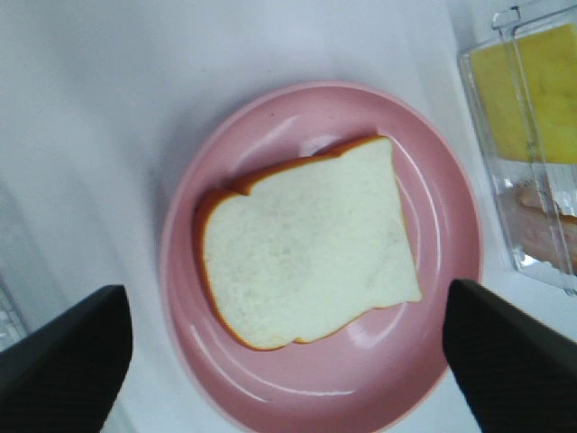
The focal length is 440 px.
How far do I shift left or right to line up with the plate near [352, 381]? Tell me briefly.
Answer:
Estimate: 45 millimeters to the right.
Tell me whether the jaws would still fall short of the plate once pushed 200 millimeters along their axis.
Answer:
Nope.
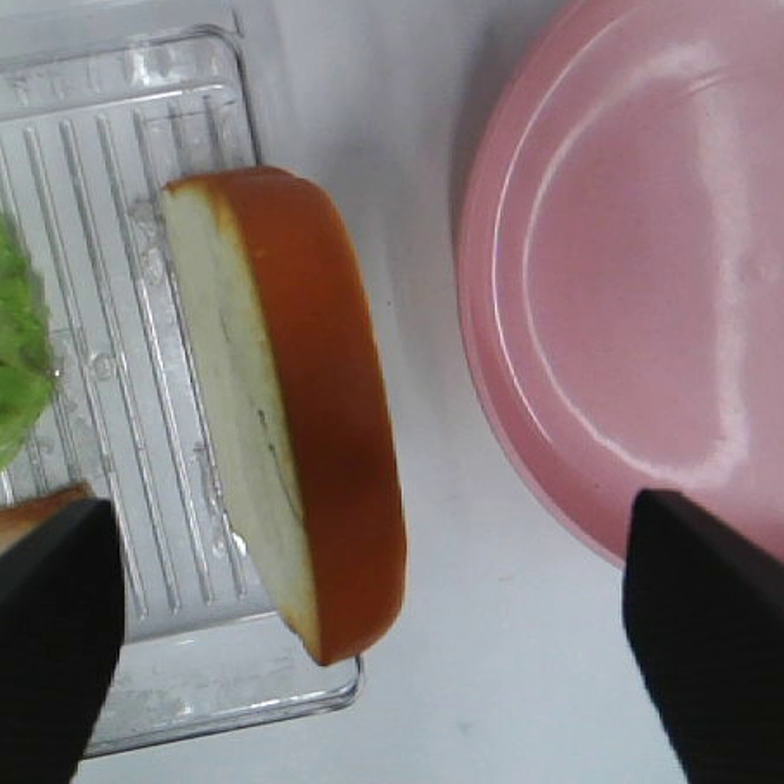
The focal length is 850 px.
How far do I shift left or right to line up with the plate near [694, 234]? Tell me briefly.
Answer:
Estimate: 106 millimeters to the right.
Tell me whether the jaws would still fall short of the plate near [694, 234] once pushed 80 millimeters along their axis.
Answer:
Yep.
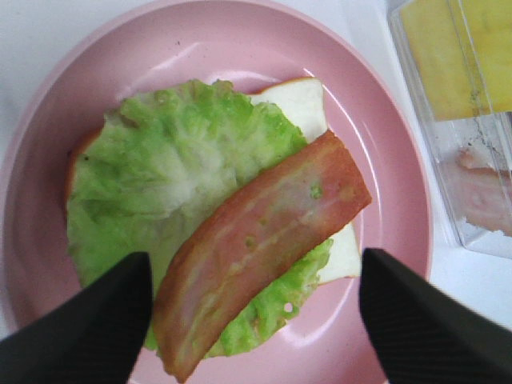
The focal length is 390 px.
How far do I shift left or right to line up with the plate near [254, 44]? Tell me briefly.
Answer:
Estimate: 2 millimeters to the right.
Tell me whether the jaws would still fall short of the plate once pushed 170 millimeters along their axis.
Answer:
Nope.
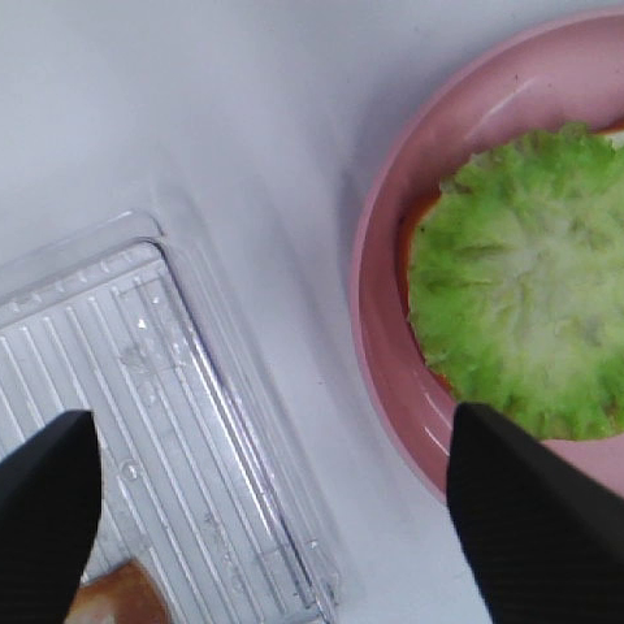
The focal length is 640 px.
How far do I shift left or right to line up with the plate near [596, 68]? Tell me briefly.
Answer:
Estimate: 129 millimeters to the right.
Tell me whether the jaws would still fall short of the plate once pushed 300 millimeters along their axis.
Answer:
Nope.
